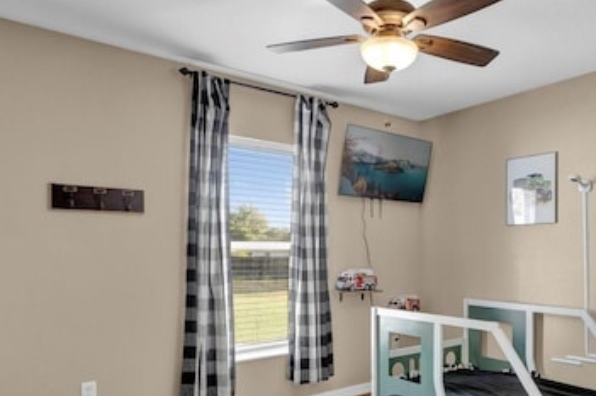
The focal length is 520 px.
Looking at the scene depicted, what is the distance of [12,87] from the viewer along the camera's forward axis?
2.95 meters

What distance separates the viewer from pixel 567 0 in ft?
7.97

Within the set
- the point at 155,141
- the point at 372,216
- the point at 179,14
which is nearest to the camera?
the point at 179,14

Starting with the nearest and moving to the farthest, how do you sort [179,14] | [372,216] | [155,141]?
[179,14]
[155,141]
[372,216]

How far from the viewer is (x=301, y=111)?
383 cm

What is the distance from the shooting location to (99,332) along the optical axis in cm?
304

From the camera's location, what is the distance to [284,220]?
3.83 meters

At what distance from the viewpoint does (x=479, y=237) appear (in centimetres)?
395

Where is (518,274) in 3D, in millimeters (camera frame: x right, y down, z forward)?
(1638, 564, 3599)

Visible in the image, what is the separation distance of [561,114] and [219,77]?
2315 mm

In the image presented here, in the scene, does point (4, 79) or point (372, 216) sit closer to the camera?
point (4, 79)

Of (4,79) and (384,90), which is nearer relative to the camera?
(4,79)

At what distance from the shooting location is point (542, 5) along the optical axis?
2492mm

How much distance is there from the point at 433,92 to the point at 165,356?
8.54 ft

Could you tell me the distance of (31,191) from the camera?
116 inches

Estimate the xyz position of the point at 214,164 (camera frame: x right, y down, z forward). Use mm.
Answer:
(-504, -199, 3398)

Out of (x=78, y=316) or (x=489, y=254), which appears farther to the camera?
(x=489, y=254)

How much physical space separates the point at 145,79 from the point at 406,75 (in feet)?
5.42

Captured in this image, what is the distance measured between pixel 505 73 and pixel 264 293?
2.24 meters

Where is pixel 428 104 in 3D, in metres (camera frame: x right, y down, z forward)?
(1.07, -0.74, 4.14)

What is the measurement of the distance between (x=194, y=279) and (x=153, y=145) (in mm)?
847

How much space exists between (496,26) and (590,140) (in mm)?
1139

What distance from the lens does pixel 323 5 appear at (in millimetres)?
2606
